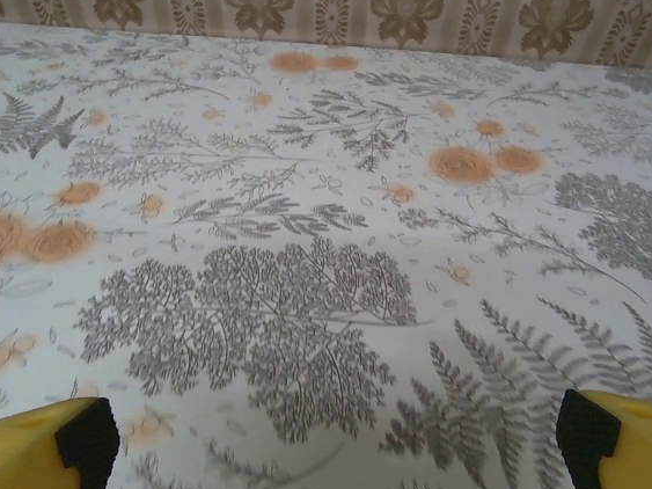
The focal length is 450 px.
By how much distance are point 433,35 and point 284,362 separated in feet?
1.240

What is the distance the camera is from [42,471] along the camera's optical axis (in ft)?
0.236

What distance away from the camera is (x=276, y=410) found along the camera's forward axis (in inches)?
7.11

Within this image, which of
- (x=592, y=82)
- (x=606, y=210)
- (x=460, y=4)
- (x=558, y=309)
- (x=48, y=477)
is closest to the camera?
(x=48, y=477)

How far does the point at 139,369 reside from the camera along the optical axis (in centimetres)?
19.1

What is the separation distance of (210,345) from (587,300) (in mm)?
184

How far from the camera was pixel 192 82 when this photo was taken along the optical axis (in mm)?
357

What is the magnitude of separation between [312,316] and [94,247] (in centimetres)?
12.1

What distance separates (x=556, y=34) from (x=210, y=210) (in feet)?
1.264

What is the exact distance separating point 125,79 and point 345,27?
0.704 feet

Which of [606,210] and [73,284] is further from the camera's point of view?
[606,210]

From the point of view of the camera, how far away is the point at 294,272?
0.229 meters

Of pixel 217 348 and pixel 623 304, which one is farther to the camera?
pixel 623 304

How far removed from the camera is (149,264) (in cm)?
23.0

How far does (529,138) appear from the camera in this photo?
0.321m

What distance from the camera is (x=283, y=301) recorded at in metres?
0.217

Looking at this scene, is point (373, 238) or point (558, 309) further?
point (373, 238)

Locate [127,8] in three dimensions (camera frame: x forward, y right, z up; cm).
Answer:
(44.6, -19.6, 23.3)

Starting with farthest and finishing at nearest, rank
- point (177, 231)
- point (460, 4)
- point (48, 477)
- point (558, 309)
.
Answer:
point (460, 4) → point (177, 231) → point (558, 309) → point (48, 477)

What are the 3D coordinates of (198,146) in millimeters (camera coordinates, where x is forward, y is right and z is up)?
(300, -84, 65)

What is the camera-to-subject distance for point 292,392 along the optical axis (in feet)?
0.611

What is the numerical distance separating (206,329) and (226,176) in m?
0.109

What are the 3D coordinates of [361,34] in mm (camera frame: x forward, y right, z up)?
(447, 36, 209)
